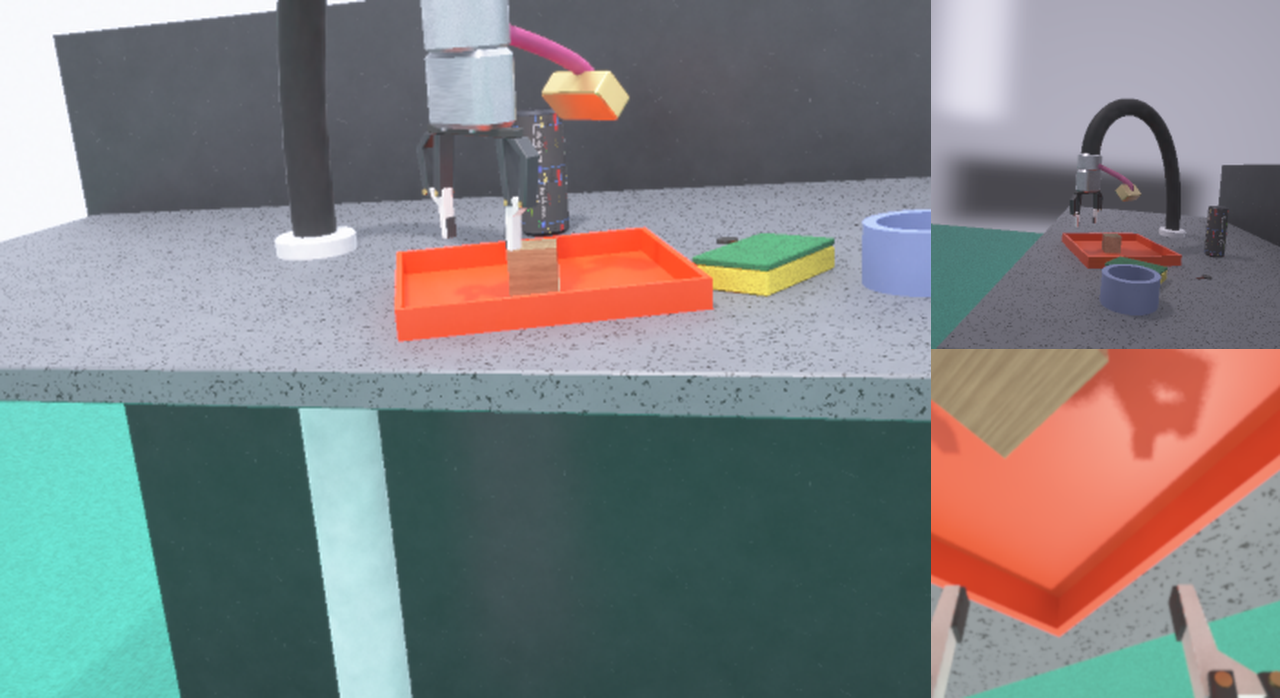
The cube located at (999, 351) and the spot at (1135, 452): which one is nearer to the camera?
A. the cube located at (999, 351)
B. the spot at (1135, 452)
A. the cube located at (999, 351)
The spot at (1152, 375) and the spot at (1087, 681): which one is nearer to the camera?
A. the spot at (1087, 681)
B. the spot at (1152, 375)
B. the spot at (1152, 375)
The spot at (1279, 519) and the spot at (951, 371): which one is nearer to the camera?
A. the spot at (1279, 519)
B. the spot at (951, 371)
B. the spot at (951, 371)
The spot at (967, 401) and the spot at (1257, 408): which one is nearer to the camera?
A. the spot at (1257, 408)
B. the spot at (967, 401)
B. the spot at (967, 401)
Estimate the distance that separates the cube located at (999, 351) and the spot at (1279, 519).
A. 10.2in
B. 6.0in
B. 6.0in
